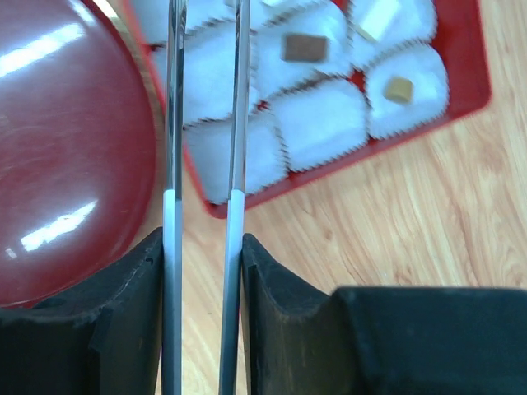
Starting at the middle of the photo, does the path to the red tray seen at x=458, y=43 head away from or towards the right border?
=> towards
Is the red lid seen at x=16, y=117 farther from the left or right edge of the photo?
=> right
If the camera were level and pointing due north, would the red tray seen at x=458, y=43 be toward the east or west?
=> east
